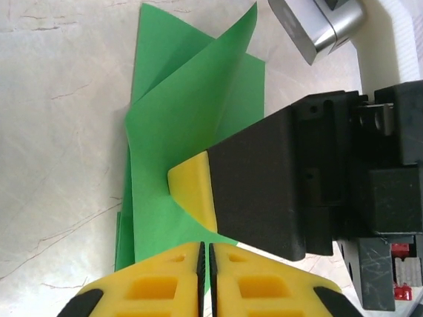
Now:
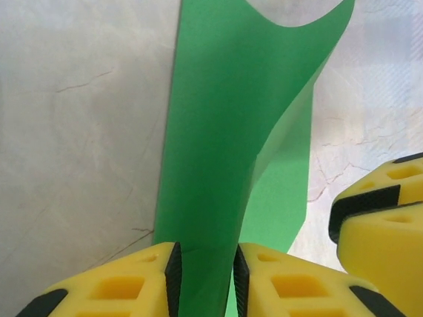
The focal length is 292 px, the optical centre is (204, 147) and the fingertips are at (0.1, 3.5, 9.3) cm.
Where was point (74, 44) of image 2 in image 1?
[62, 67]
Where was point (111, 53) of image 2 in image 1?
[88, 72]
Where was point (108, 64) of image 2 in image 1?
[87, 79]
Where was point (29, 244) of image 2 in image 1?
[35, 201]
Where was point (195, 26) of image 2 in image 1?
[151, 49]
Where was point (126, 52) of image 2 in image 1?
[99, 71]
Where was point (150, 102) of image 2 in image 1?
[119, 105]
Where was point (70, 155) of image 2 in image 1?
[62, 141]
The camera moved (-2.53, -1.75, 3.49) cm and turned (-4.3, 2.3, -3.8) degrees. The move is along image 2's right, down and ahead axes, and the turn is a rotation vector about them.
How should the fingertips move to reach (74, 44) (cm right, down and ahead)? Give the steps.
Match in image 1: (62, 67)
Lens distortion: small
With the camera's turn undone = (62, 67) rotated by (4.3, -2.3, 3.8) degrees = (50, 31)
Disparity in x = 50 - 74 = -24 px
Pixels from centre = 50 - 204 = -154 px
Depth = (focal length * move right - pixels from centre * move ahead) / disparity = (292 * (-2.53) - (-154) * 3.49) / (-24) = (-738.76 - (-537.46)) / (-24) = -201.3 / (-24) = 8.4 cm
Right of the camera = (x - centre x) * depth / focal length = (74 - 204) * 8.4 / 292 = -3.7 cm
Down from the camera = (y - centre y) * depth / focal length = (44 - 147) * 8.4 / 292 = -3.0 cm
From the fingertips = (right, down, depth) - fingertips = (-3.7, -3.0, 8.4) - (0.1, 3.5, 9.3) = (-3.8, -6.5, -0.9) cm
Is that point where the fingertips would close? no
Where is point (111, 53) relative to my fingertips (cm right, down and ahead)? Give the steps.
Match in image 1: (88, 72)
Lens distortion: small
With the camera's turn undone = (88, 72) rotated by (4.3, -2.3, 3.8) degrees = (77, 38)
Disparity in x = 77 - 111 = -34 px
Pixels from centre = 77 - 204 = -127 px
Depth = (focal length * move right - pixels from centre * move ahead) / disparity = (292 * (-2.53) - (-127) * 3.49) / (-34) = (-738.76 - (-443.23)) / (-34) = -295.53 / (-34) = 8.7 cm
Right of the camera = (x - centre x) * depth / focal length = (111 - 204) * 8.7 / 292 = -2.8 cm
Down from the camera = (y - centre y) * depth / focal length = (53 - 147) * 8.7 / 292 = -2.8 cm
From the fingertips = (right, down, depth) - fingertips = (-2.8, -2.8, 8.7) - (0.1, 3.5, 9.3) = (-2.9, -6.3, -0.6) cm
Is that point where the fingertips would close? no
